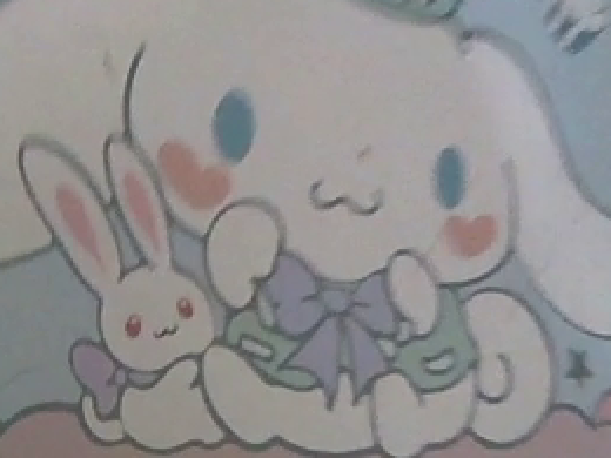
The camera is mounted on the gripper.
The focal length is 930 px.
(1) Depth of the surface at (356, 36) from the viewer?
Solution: That's 12.0 centimetres.
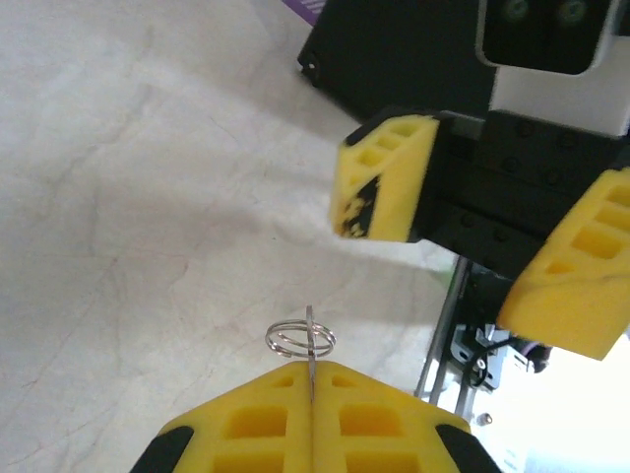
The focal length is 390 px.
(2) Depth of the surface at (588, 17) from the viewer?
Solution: That's 12.6 centimetres.
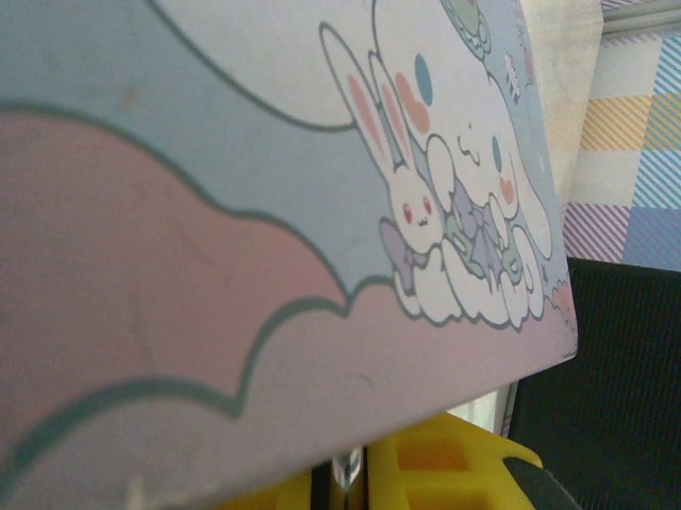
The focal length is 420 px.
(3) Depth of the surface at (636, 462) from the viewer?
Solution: That's 41.5 centimetres.
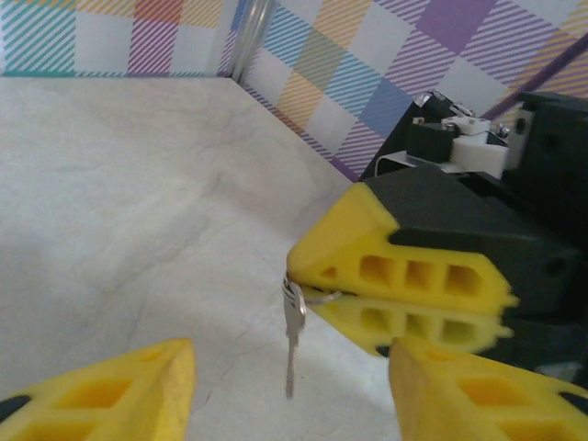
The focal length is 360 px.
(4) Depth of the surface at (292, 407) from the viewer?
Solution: That's 30.9 centimetres.
